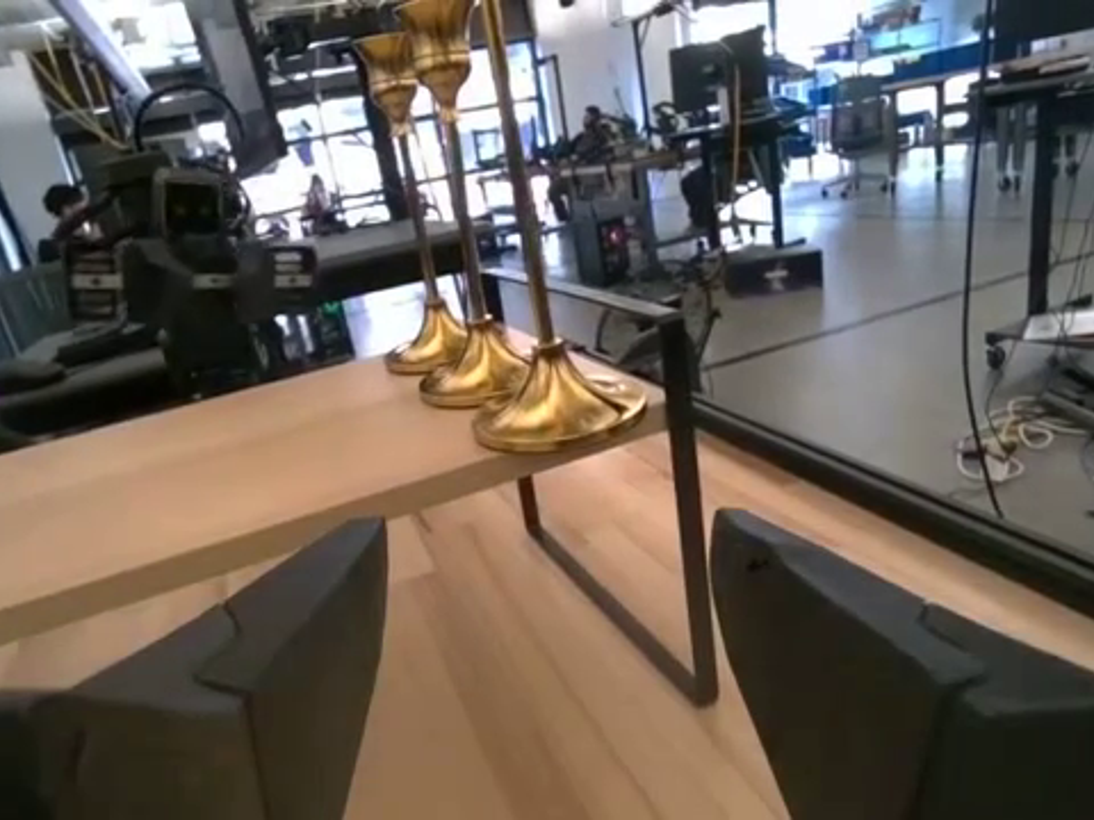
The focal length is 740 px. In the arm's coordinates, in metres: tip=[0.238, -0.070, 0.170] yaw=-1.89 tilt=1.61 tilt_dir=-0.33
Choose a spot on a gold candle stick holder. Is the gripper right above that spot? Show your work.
Gold candle stick holder: at (479, 379)
Spot straight below the gripper: below the image
Gap right in the image ≈ -0.020 m
Gap up in the image ≈ 0.218 m
Image right, in the arm's axes = (cos(yaw), sin(yaw)) = (cos(-1.89), sin(-1.89)) = (-0.314, -0.949)
Image up, in the arm's axes = (-sin(yaw), cos(yaw)) = (0.949, -0.314)
Move = gap right × image right + gap up × image up = -0.020 × (-0.314, -0.949) + 0.218 × (0.949, -0.314) = (0.213, -0.049) m
Goal = tip + move = (0.238, -0.070) + (0.213, -0.049) = (0.451, -0.119) m
Length of the move = √(0.213² + (-0.049)²) = 0.219 m
Lined up (within 0.02 m)? 0.219 ≥ 0.02, so no
